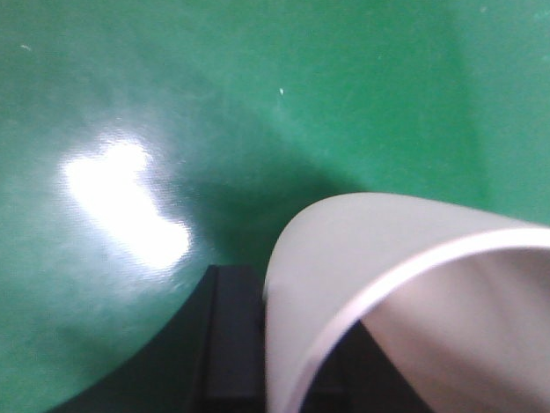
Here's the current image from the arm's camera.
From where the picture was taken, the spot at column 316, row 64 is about 19.0 cm away.
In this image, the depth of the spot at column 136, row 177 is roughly 18.1 cm.
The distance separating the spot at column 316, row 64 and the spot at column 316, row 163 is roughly 4.4 cm.
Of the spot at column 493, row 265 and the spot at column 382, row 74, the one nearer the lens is the spot at column 493, row 265.
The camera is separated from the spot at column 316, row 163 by 19.0 cm.
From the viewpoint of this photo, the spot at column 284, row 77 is 18.8 cm away.
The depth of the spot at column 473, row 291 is 13.7 cm.
